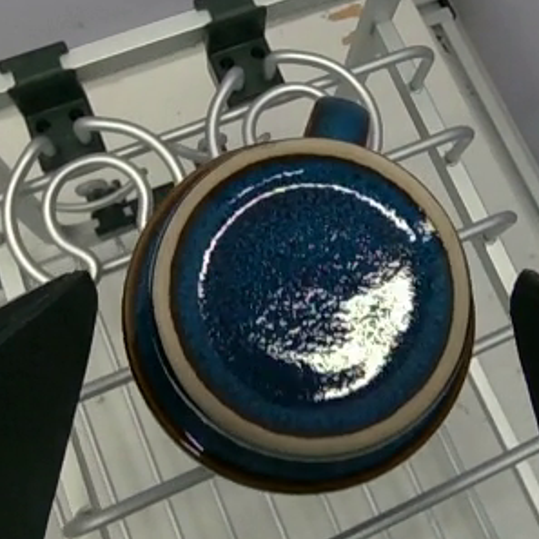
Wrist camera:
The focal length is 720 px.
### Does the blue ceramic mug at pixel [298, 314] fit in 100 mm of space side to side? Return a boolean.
True

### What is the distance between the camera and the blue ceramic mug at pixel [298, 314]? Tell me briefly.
Close to 117 mm.

